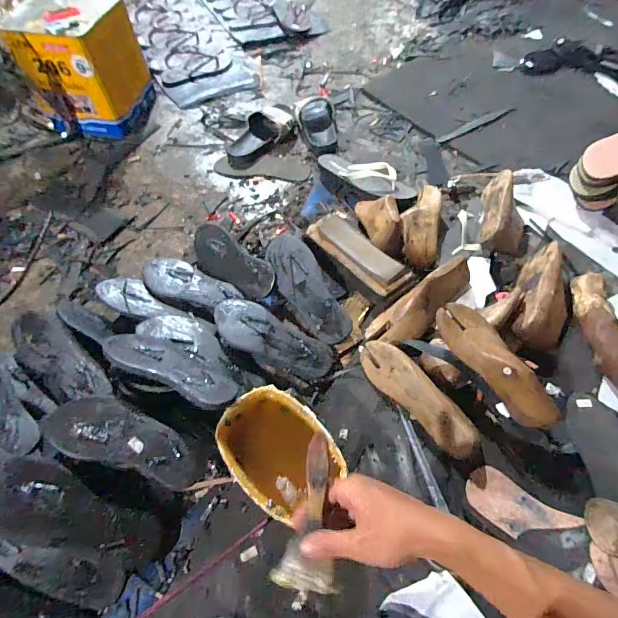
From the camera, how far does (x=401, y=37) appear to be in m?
1.380

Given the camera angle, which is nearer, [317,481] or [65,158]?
[317,481]

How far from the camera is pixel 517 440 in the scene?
1.979 feet

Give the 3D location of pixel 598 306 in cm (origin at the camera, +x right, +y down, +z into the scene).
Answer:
(52.3, -0.5, 68.2)

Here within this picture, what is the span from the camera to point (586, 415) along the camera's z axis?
1.983 ft

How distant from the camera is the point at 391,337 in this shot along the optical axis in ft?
2.297

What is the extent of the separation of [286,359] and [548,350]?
1.487 ft

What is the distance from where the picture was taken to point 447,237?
2.709 feet

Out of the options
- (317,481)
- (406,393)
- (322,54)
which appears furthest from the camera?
(322,54)

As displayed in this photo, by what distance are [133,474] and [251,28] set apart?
1457mm

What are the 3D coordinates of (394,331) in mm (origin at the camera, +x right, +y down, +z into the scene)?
(158, 42, 700)

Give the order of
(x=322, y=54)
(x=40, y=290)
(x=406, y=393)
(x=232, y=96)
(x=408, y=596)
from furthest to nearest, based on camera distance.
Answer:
(x=322, y=54) > (x=232, y=96) > (x=40, y=290) > (x=406, y=393) > (x=408, y=596)

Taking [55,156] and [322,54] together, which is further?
[322,54]

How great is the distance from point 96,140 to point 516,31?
1.420 meters

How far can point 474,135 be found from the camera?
0.999 m

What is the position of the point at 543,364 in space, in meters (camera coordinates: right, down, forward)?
(0.407, 0.096, 0.657)

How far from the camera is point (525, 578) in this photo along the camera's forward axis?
0.302 m

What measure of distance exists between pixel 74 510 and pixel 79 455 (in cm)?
7.3

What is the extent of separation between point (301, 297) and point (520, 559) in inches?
20.00

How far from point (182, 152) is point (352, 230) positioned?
565 millimetres

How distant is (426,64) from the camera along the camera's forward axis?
47.24 inches

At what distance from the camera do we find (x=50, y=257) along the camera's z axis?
33.56 inches
